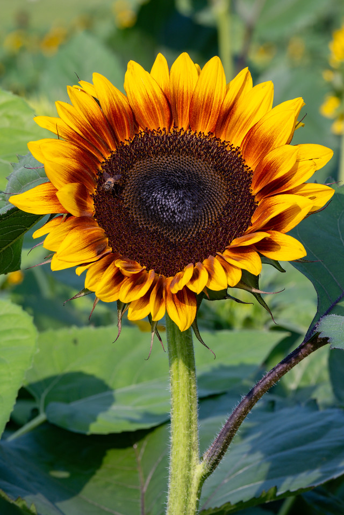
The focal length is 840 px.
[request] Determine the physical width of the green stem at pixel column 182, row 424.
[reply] It's about 1.3 cm across.
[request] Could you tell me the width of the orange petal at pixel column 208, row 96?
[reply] Maybe 1.7 cm.
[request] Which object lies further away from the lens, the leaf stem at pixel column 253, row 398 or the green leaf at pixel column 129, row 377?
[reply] It would be the green leaf.
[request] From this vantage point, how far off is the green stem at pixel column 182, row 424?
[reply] That's 43.8 cm.
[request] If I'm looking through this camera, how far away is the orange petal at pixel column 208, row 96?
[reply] Depth: 47.3 cm.
